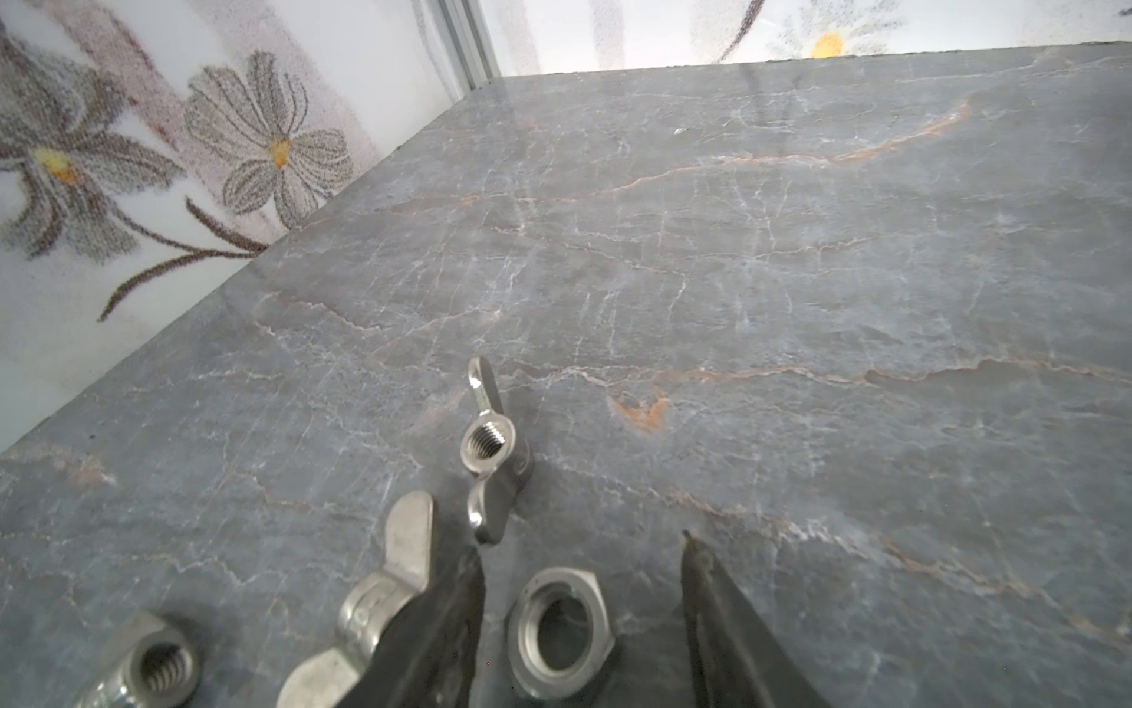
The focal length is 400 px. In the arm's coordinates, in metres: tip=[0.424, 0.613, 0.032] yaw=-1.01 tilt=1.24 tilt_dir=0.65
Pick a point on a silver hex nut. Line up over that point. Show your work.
Silver hex nut: pixel (560, 632)
Where the gripper would land: (581, 575)
Gap right in the image ≈ -0.007 m
Gap up in the image ≈ -0.010 m
Image right, in the arm's axes = (cos(yaw), sin(yaw)) = (cos(-1.01), sin(-1.01)) = (0.532, -0.847)
Image up, in the arm's axes = (-sin(yaw), cos(yaw)) = (0.847, 0.532)
Move = gap right * image right + gap up * image up = -0.007 * (0.532, -0.847) + (-0.010) * (0.847, 0.532) = (-0.012, 0.001) m
New position = tip + move = (0.424, 0.613) + (-0.012, 0.001) = (0.412, 0.614) m
Length of the move = sqrt((-0.012)^2 + 0.001^2) = 0.012 m
Lined up before the move (within 0.02 m)? 0.012 < 0.02, so yes
